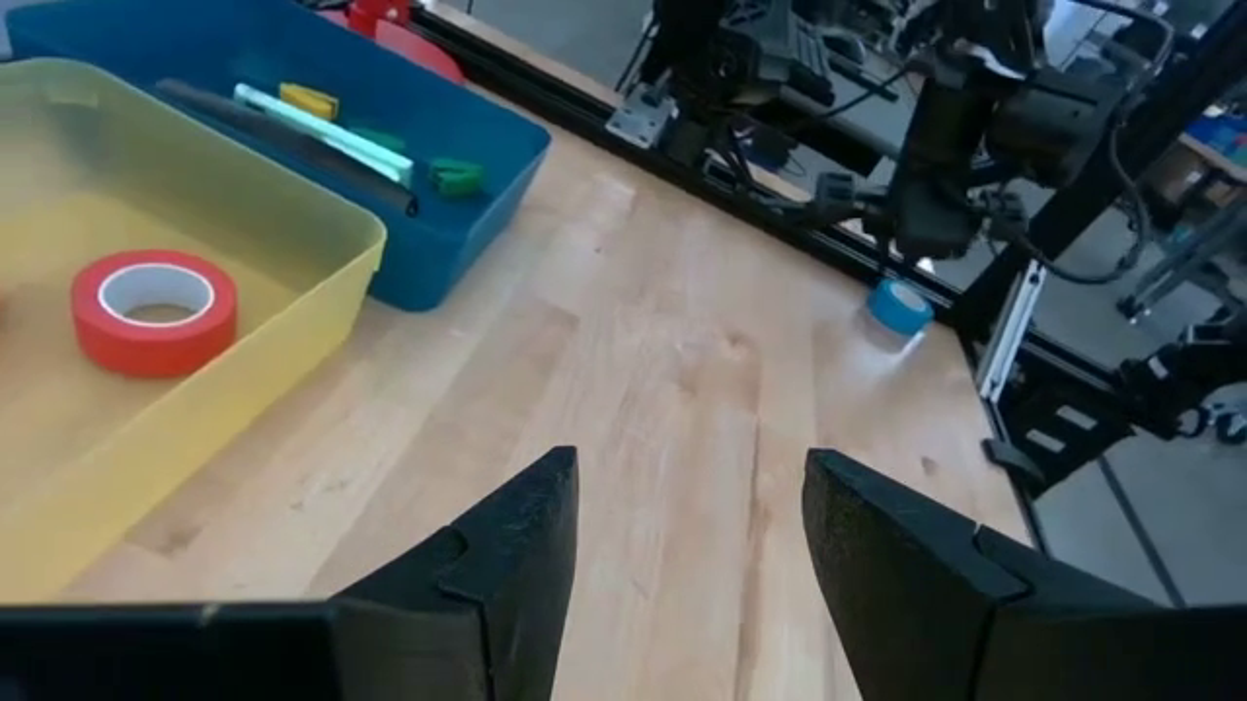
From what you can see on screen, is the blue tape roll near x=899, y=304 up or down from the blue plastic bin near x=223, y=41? down
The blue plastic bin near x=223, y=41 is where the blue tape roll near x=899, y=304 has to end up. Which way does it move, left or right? left
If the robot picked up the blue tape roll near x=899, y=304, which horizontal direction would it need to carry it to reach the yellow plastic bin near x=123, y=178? left
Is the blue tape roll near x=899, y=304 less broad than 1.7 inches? no
